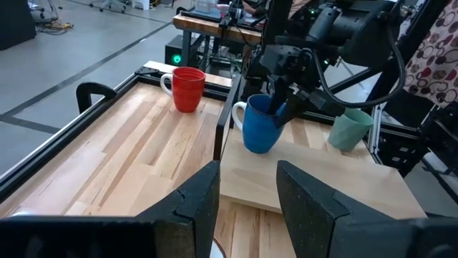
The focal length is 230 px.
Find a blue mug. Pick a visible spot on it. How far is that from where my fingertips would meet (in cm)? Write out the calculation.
Where the fingertips would meet: at (251, 171), depth ~ 11.0 cm
Blue mug: at (258, 128), depth ~ 45.1 cm
Forward = object depth - fingertip depth = 45.1 - 11.0 = 34.1 cm
Right of the fingertips ~ 4.5 cm
Down from the fingertips ~ -2.4 cm
Total distance = sqrt(forward**2 + right**2 + down**2) = sqrt(34.1**2 + 4.5**2 + (-2.4)**2) = 34.5 cm
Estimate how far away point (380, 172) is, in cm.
52.1
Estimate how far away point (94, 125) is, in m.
0.539
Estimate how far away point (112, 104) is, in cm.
61.6
